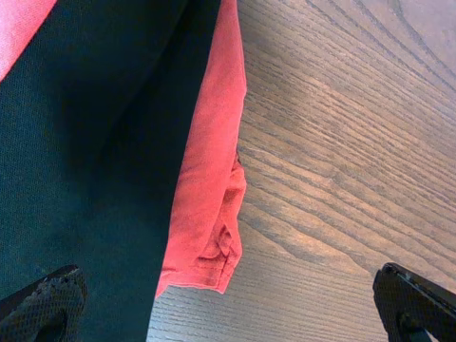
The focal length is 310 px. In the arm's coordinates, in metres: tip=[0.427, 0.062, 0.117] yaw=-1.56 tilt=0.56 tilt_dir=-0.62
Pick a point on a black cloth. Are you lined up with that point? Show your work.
Black cloth: pixel (52, 172)
Where the gripper would land: (170, 222)
Gap right in the picture ~ -0.064 m
Gap up in the picture ~ 0.032 m
Picture right, in the arm's axes = (cos(yaw), sin(yaw)) = (cos(-1.56), sin(-1.56)) = (0.011, -1.000)
Picture up, in the arm's axes = (-sin(yaw), cos(yaw)) = (1.000, 0.011)
Move = gap right * picture right + gap up * picture up = -0.064 * (0.011, -1.000) + 0.032 * (1.000, 0.011) = (0.031, 0.064) m
New position = tip + move = (0.427, 0.062) + (0.031, 0.064) = (0.458, 0.126) m
Length of the move = sqrt(0.031**2 + 0.064**2) = 0.071 m
Lined up (within 0.02 m)? 0.071 >= 0.02, so no
